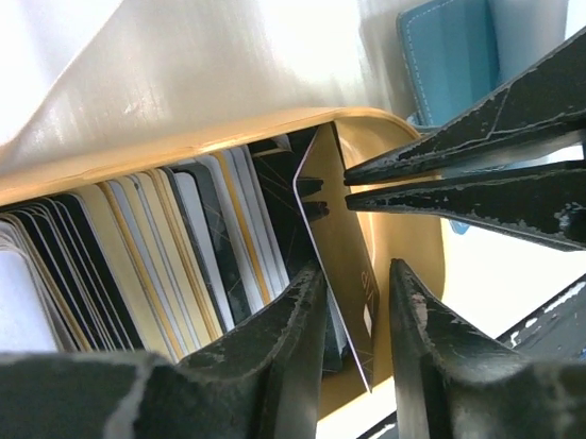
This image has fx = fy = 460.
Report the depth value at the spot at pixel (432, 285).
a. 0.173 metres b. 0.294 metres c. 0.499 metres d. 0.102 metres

a.

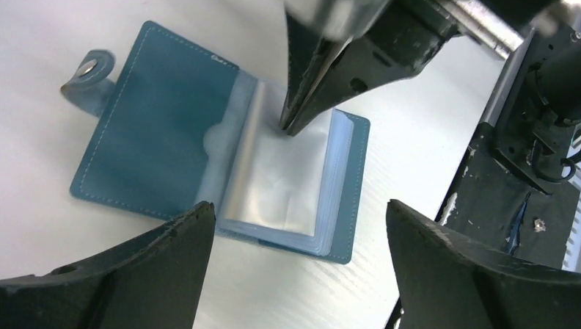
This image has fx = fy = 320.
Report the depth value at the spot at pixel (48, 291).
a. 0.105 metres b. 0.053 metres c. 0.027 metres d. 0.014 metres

b.

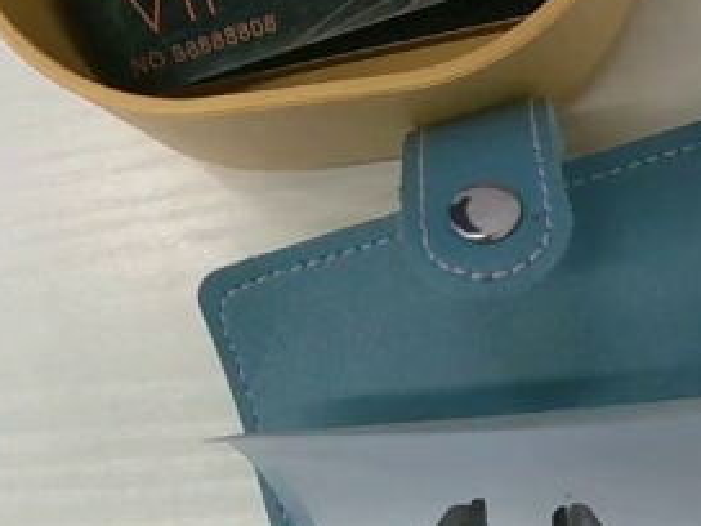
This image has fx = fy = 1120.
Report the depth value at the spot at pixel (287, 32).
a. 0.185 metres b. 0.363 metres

a.

